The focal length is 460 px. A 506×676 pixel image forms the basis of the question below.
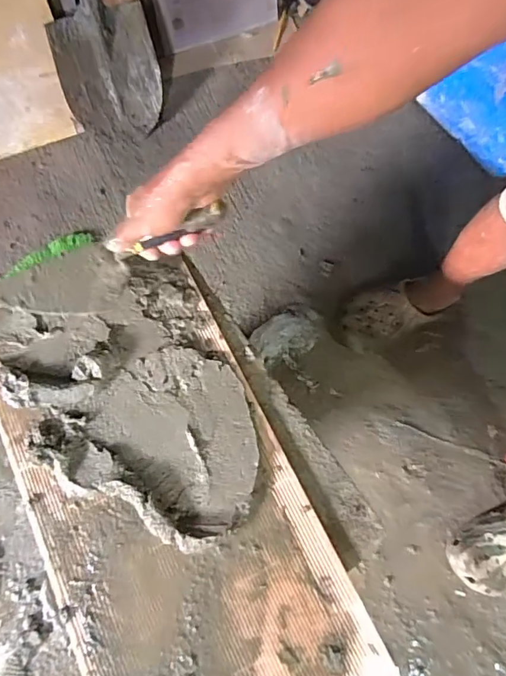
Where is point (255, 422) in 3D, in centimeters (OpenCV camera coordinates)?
(0.0, 10.3, 57.0)

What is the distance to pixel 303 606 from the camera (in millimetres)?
516

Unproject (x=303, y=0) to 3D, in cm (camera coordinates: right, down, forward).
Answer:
(13.0, -92.0, 126.1)

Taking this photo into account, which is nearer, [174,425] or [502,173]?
[174,425]

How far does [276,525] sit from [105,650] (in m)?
0.225

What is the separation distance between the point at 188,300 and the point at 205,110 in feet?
2.616

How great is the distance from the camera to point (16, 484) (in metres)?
0.528

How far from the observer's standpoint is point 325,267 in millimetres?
1052

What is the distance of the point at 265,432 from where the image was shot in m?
0.571

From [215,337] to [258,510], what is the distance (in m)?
0.218

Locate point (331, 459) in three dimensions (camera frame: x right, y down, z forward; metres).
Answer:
(0.093, 0.149, 0.579)

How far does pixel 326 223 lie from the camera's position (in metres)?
1.092

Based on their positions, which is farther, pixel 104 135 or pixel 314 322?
pixel 104 135

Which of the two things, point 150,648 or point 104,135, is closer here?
point 150,648

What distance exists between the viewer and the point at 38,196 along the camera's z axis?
106.1 centimetres

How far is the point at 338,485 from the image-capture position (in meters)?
0.570

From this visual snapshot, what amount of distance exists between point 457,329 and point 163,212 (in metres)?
0.798

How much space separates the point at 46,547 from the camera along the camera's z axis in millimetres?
508

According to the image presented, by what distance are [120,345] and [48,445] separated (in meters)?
0.147

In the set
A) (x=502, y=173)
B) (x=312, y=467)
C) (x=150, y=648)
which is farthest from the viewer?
(x=502, y=173)

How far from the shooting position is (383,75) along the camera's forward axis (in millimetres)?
320

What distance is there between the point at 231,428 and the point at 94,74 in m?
0.928

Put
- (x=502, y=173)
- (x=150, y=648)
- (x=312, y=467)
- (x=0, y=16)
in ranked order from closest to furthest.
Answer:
1. (x=150, y=648)
2. (x=312, y=467)
3. (x=0, y=16)
4. (x=502, y=173)
